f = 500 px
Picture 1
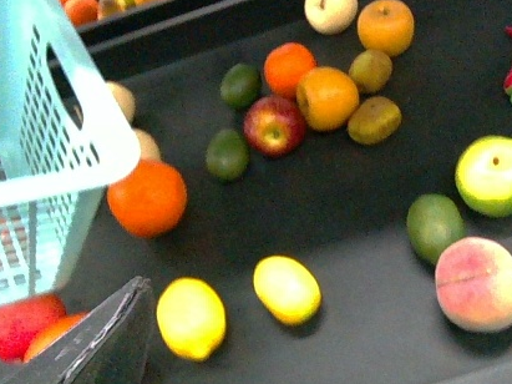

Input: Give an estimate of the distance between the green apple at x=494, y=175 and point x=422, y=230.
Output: approximately 3.6 inches
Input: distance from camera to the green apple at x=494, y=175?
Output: approximately 18.4 inches
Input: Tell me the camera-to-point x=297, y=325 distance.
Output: approximately 20.0 inches
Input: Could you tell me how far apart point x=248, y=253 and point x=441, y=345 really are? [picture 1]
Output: approximately 9.5 inches
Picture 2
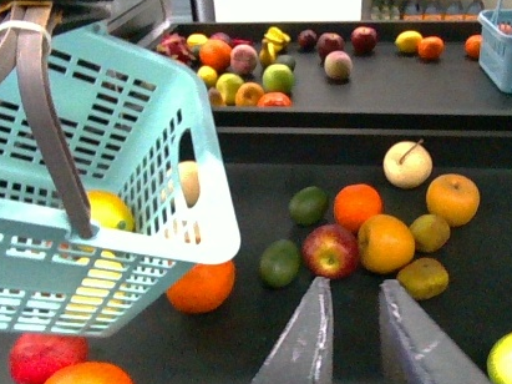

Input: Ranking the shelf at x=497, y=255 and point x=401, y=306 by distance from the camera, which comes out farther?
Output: the shelf at x=497, y=255
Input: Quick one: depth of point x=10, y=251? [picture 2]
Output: approximately 14.7 inches
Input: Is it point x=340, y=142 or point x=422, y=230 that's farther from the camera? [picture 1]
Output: point x=340, y=142
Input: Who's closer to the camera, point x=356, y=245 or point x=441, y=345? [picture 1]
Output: point x=441, y=345
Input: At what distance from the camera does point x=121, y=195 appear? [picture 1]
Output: approximately 24.0 inches
